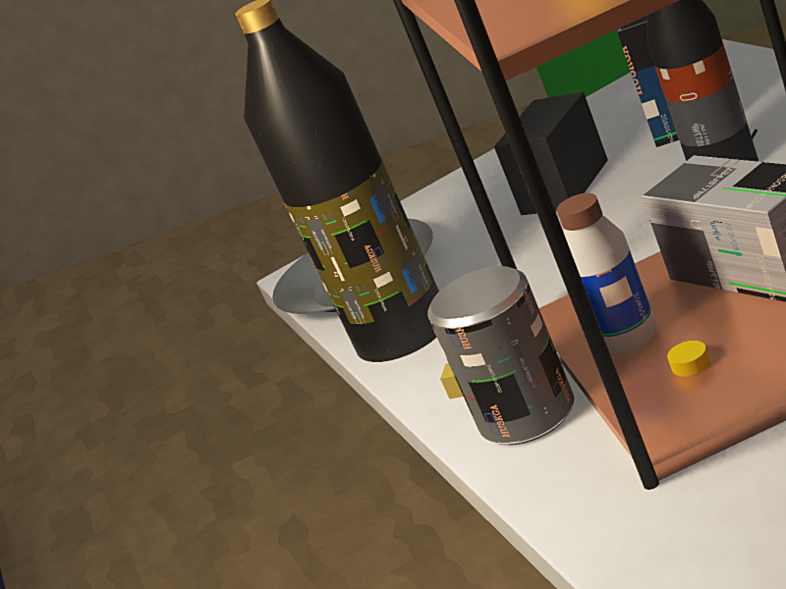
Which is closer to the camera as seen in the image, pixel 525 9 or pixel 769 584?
pixel 769 584

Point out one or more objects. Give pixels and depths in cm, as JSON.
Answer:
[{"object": "bottle", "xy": [607, 274], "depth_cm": 96.3}]

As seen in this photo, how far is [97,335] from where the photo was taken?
12.222 feet

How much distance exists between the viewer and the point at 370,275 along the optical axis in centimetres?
110.9

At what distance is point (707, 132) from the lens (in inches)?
45.85

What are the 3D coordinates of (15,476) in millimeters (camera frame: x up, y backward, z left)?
(-426, -3173, 884)

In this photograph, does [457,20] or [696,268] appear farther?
[696,268]

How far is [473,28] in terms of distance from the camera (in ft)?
2.388

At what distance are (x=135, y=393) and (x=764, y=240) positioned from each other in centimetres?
254.2

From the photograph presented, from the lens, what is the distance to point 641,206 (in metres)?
1.211

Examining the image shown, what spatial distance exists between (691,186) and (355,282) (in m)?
0.283

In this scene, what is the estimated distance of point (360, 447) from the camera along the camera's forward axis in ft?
8.807

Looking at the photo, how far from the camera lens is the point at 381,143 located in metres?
4.042

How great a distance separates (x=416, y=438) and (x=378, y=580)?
1309 mm

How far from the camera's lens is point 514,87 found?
3.930 meters

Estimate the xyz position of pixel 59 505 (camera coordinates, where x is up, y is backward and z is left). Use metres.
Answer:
(-0.461, -2.967, 0.729)

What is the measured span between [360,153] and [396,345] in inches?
6.62
